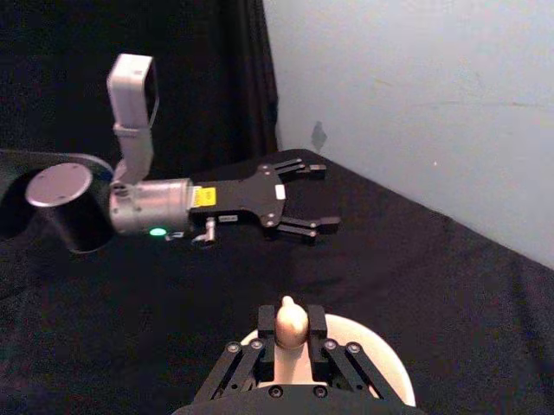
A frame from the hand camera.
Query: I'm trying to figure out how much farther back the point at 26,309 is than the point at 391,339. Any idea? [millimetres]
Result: 87
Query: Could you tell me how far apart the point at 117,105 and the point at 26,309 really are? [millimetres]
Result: 338
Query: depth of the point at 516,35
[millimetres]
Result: 365
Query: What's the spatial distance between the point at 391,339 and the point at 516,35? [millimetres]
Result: 350
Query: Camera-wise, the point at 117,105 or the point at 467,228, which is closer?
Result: point at 117,105
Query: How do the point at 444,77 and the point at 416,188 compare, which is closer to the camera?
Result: point at 444,77
